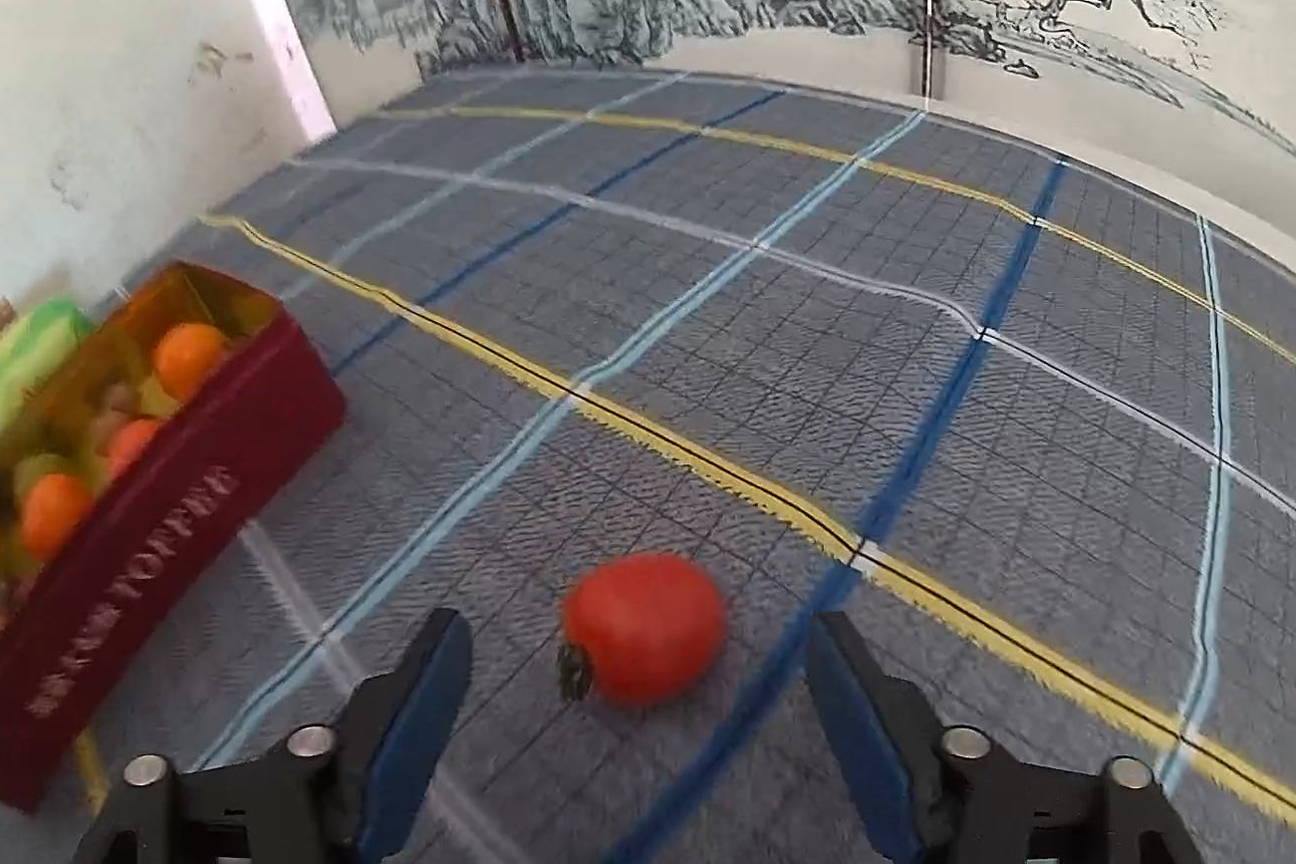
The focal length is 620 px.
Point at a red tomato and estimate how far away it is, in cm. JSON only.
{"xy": [642, 620], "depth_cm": 11.8}
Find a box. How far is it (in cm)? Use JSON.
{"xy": [293, 409], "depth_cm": 19.3}
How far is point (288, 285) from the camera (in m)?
0.305
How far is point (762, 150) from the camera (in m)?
0.315
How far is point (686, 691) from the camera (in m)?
0.132
